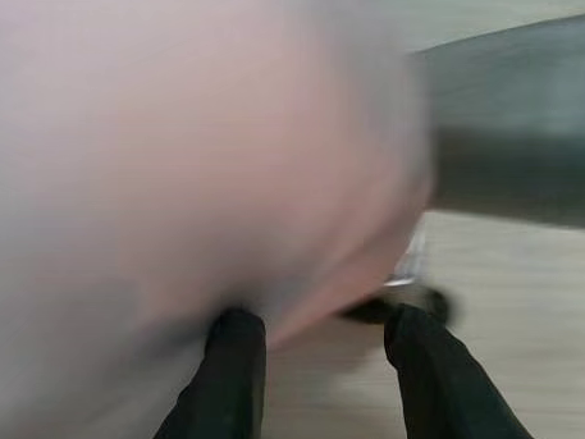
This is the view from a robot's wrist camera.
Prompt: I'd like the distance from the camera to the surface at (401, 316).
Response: around 10.1 cm

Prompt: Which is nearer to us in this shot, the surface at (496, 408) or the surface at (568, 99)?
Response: the surface at (496, 408)

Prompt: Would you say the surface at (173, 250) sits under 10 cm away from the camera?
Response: yes

